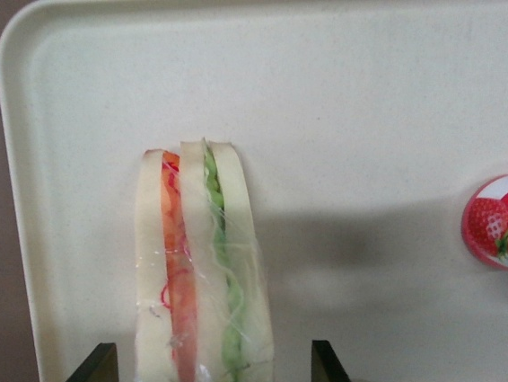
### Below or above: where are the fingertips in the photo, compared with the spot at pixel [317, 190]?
below

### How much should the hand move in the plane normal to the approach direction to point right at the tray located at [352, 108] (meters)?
0.070 meters to the right; 0.106 meters up

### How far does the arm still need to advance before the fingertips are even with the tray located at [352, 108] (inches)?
~1.2 inches

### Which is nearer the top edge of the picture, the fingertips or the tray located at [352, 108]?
the tray located at [352, 108]

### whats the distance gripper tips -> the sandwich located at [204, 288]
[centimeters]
~5.0 centimeters

